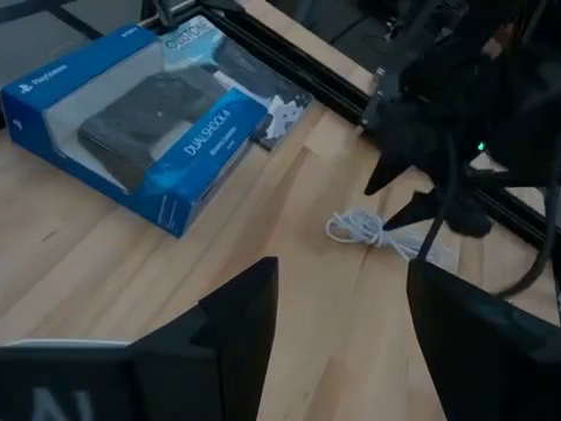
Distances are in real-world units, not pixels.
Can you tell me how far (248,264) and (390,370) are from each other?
18.8 centimetres

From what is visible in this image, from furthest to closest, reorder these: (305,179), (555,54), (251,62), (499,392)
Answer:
(251,62) > (305,179) > (555,54) > (499,392)

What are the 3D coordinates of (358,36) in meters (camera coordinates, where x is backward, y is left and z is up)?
(-2.792, -0.584, 1.300)

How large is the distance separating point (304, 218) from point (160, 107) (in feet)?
0.656

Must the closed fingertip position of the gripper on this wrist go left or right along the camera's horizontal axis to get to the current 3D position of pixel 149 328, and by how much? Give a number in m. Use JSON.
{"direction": "left", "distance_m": 0.130}

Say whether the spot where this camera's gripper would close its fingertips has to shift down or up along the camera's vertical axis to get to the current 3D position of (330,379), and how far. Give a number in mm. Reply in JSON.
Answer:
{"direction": "down", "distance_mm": 143}

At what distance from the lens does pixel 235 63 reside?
568 millimetres

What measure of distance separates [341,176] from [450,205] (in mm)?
221

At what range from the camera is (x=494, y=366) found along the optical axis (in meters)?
0.062

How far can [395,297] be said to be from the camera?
1.467ft

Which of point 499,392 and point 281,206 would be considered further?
point 281,206

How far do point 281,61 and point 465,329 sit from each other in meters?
0.594

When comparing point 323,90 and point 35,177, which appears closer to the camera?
point 35,177

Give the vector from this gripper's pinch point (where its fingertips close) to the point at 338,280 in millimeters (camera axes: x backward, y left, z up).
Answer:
(-322, -47, -60)

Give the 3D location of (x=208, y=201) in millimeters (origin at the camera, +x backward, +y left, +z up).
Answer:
(-413, 76, 9)

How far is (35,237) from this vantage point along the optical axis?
0.337 meters

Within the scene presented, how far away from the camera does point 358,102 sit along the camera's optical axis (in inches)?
24.63

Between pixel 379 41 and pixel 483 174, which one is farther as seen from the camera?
pixel 379 41

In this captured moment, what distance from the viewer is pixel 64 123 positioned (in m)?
0.349

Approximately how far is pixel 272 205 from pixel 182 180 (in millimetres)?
136

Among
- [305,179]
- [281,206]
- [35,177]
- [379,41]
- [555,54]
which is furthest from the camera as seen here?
[379,41]

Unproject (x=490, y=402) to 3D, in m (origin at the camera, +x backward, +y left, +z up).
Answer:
(-0.064, -0.038, -0.034)

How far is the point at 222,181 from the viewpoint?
430 millimetres

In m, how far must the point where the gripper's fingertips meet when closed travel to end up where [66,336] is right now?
0.280

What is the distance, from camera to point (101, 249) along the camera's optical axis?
0.351 metres

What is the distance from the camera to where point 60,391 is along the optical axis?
0.115 ft

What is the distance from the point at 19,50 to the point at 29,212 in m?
1.541
